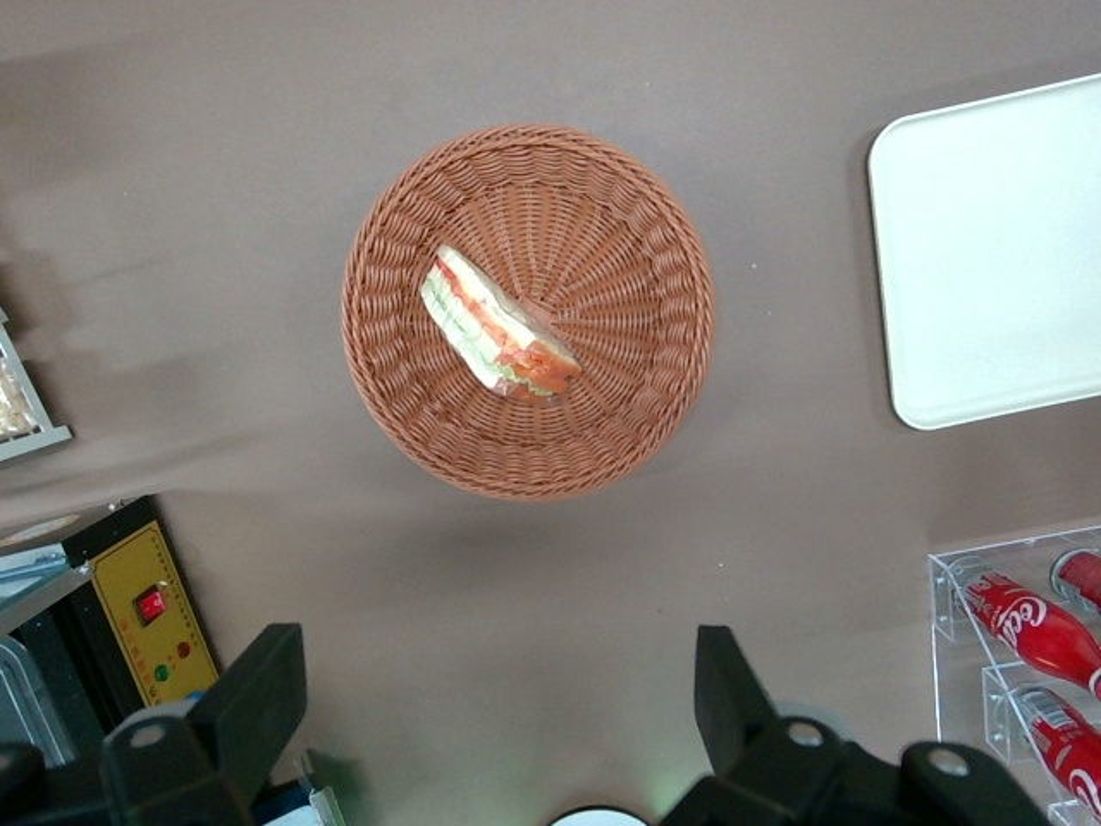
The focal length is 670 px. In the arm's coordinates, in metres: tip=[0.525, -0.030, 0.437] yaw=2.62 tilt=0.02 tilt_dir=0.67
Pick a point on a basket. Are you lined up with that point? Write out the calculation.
Basket: pixel (563, 219)
Spot straight below the gripper: (542, 394)
Error right in the image ≈ 0.019 m
Error up in the image ≈ 0.143 m
Image right, in the arm's axes = (cos(yaw), sin(yaw)) = (cos(2.62), sin(2.62)) = (-0.867, 0.498)
Image up, in the arm's axes = (-sin(yaw), cos(yaw)) = (-0.498, -0.867)
Move = error right × image right + error up × image up = 0.019 × (-0.867, 0.498) + 0.143 × (-0.498, -0.867) = (-0.088, -0.115) m
Goal = tip + move = (0.525, -0.030) + (-0.088, -0.115) = (0.437, -0.145) m
Distance to move = √((-0.088)² + (-0.115)²) = 0.145 m
Lined up (within 0.02 m)? 0.145 ≥ 0.02, so no
